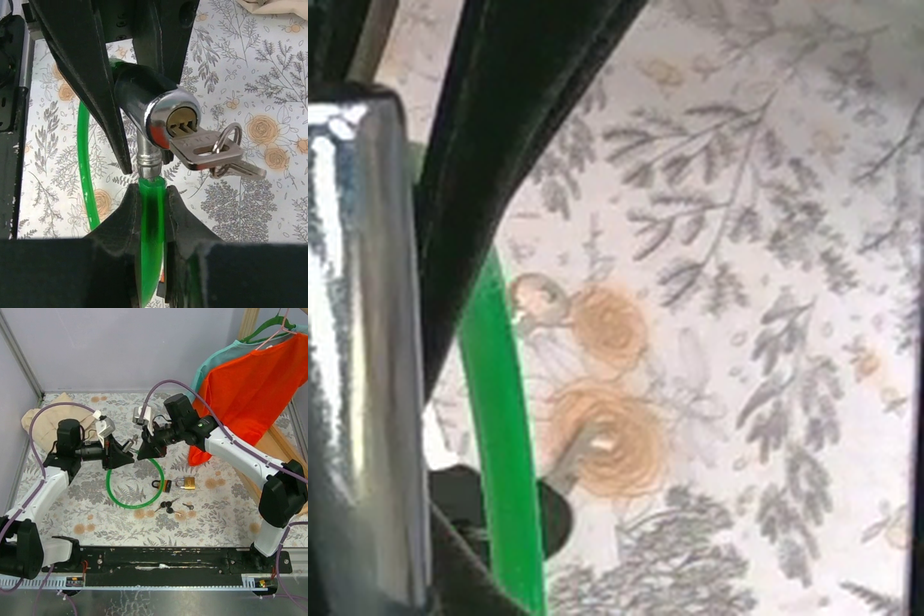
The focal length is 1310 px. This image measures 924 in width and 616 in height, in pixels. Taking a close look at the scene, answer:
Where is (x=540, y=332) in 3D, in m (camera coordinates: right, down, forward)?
(-0.026, 0.008, 0.430)

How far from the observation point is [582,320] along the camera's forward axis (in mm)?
441

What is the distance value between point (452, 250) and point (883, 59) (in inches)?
18.47

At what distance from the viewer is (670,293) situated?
464 mm

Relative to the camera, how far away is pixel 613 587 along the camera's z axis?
1.302 ft

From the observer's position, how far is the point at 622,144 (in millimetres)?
488

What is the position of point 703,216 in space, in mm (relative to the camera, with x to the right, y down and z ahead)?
(29, -32, 488)

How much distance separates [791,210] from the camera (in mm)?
508

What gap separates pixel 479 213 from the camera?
129 mm

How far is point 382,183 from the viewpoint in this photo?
0.09 meters

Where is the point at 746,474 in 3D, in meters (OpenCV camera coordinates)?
(0.039, 0.054, 0.439)

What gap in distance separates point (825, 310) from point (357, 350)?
1.361ft

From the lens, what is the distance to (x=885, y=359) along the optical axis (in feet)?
1.61

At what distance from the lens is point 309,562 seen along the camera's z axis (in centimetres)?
8.6

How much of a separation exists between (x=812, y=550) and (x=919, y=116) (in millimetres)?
209
